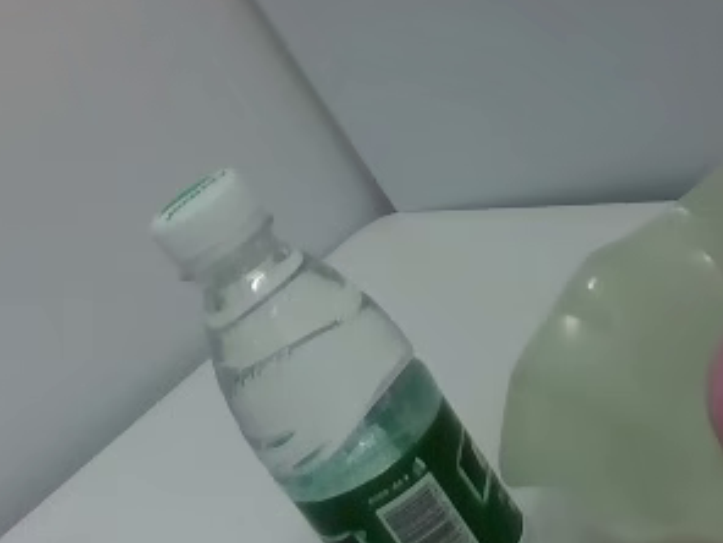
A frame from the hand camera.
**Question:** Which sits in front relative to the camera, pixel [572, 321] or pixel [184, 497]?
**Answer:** pixel [572, 321]

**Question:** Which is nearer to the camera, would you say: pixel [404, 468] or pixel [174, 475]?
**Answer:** pixel [404, 468]

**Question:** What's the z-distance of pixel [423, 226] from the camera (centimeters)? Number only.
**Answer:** 88.3

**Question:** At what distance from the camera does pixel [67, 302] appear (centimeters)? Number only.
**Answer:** 87.3

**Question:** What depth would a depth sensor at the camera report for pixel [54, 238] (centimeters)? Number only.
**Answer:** 86.6

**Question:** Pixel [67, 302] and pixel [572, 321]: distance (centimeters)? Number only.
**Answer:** 43.0

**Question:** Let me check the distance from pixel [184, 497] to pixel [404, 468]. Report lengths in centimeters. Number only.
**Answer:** 31.6

